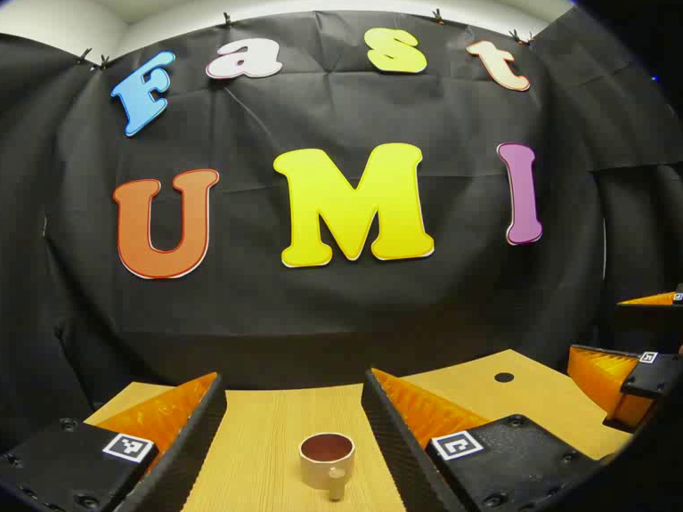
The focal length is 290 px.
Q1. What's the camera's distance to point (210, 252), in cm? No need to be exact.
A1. 59 centimetres

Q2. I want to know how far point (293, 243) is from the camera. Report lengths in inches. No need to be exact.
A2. 24 inches

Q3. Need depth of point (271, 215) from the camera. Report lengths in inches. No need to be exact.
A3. 24 inches

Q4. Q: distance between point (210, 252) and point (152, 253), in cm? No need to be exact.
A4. 15 centimetres

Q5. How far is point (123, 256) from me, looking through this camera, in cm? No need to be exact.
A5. 55 centimetres

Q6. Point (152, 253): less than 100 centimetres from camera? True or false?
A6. true

